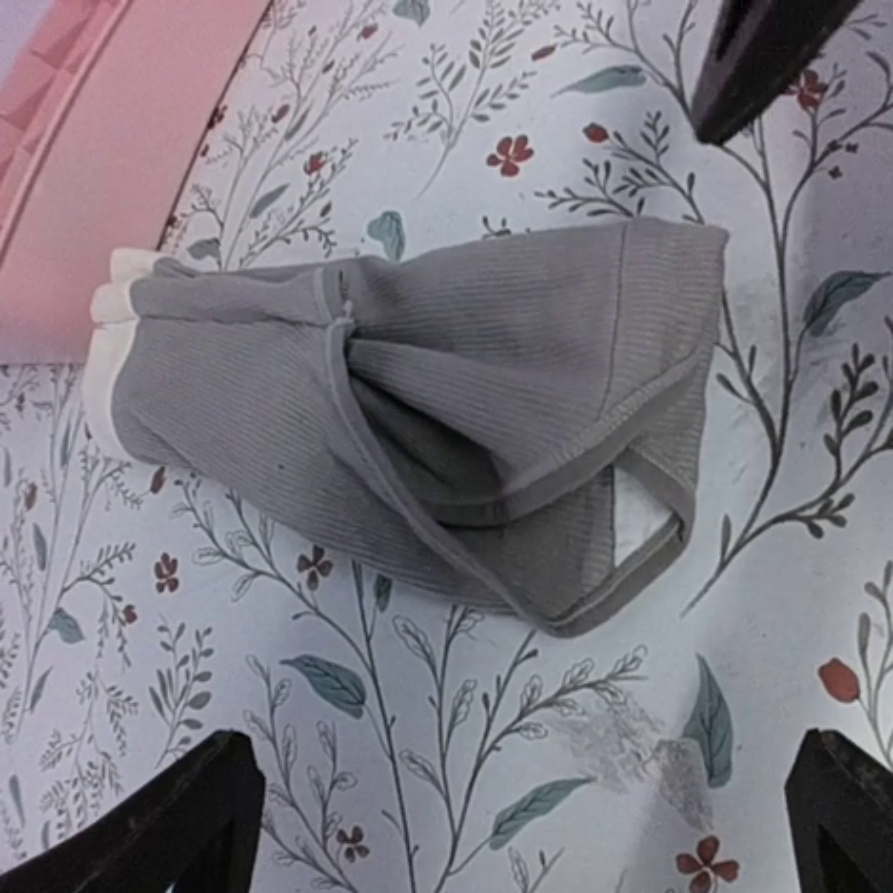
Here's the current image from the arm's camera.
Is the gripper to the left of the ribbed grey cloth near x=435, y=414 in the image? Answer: no
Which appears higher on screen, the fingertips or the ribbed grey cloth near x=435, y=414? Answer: the ribbed grey cloth near x=435, y=414
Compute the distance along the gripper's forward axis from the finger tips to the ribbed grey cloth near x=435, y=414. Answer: 8.5 cm
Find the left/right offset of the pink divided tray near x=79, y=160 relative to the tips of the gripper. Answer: left 19.5 cm
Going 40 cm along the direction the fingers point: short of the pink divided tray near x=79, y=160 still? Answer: no
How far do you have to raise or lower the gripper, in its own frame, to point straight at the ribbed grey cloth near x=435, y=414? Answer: up 2.6 cm
